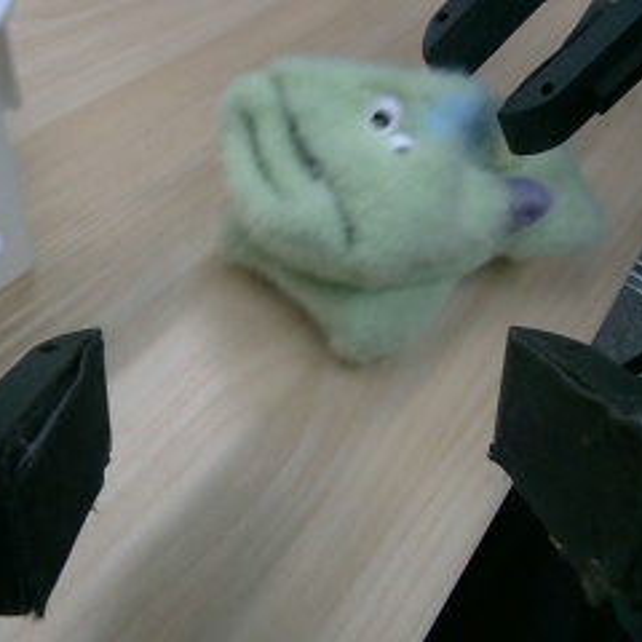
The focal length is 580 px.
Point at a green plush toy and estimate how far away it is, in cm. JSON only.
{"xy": [383, 193], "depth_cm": 14.1}
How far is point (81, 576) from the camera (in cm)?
12.7
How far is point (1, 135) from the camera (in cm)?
12.7
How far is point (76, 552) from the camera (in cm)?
13.0
